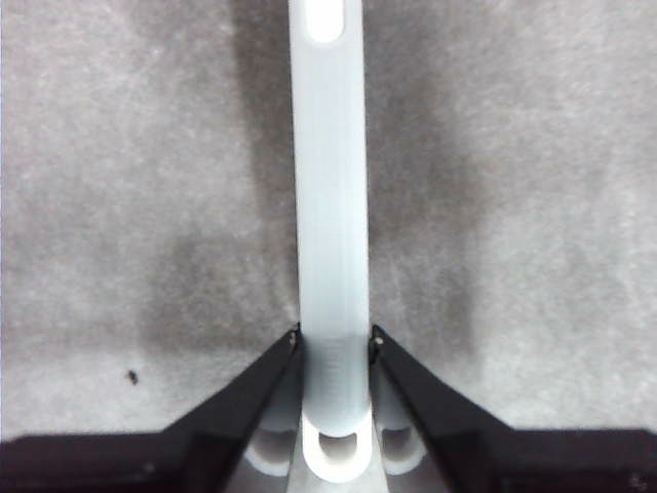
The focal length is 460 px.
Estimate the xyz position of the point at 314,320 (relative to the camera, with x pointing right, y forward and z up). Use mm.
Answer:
(-5, 116, -18)

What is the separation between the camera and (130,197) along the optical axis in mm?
137

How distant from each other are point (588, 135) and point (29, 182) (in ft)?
0.556

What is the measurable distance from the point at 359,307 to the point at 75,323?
84 millimetres

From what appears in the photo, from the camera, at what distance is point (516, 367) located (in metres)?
0.146

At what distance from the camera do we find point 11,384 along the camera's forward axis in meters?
0.135

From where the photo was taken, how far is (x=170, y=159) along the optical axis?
0.453 feet

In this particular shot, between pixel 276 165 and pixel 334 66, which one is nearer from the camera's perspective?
pixel 334 66

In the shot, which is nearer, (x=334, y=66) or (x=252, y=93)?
(x=334, y=66)

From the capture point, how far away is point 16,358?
5.30 inches

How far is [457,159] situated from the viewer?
14.5 centimetres

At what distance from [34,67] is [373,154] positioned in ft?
0.335

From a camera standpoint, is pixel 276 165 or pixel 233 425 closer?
pixel 233 425

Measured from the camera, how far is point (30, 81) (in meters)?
0.135

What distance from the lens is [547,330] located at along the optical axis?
14.7cm

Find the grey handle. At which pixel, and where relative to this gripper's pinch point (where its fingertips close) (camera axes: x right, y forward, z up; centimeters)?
(332, 204), offset (-0.1, -2.0, 3.7)

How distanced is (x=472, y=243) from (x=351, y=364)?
57 mm

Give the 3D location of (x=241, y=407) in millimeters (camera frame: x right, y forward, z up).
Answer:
(-17, 87, -30)
